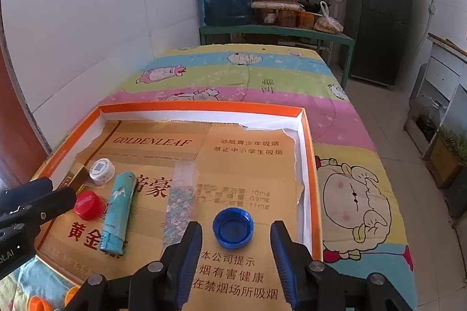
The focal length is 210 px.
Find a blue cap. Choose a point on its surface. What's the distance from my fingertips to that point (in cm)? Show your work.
Where the fingertips would meet: pixel (239, 230), depth ≈ 12.9 cm
Blue cap: pixel (233, 227), depth ≈ 15.6 cm
Ahead = object depth - fingertip depth = 15.6 - 12.9 = 2.7 cm
Right of the fingertips ≈ -0.4 cm
Down from the fingertips ≈ 0.5 cm
Distance = sqrt(ahead^2 + right^2 + down^2) = sqrt(2.7^2 + (-0.4)^2 + 0.5^2) = 2.8 cm
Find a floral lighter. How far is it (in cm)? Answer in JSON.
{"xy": [181, 203], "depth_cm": 15.4}
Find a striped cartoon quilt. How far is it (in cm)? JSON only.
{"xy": [256, 78], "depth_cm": 37.0}
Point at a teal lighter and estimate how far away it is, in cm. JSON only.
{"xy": [118, 206], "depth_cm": 16.1}
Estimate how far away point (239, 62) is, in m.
0.443
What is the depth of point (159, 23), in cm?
52.9
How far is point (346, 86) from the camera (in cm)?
157.8
